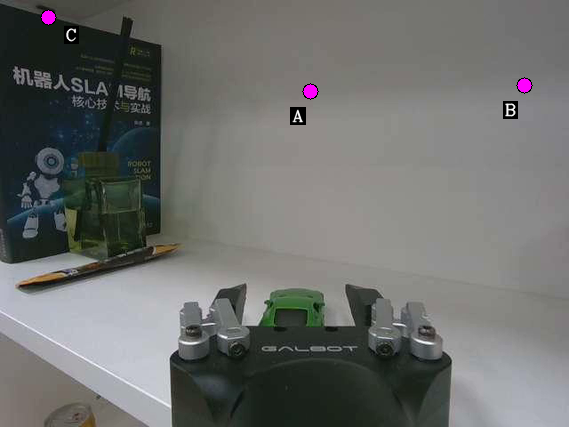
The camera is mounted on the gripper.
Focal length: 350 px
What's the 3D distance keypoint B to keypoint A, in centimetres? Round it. 18
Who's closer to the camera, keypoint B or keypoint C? keypoint B
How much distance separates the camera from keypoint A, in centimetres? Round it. 35
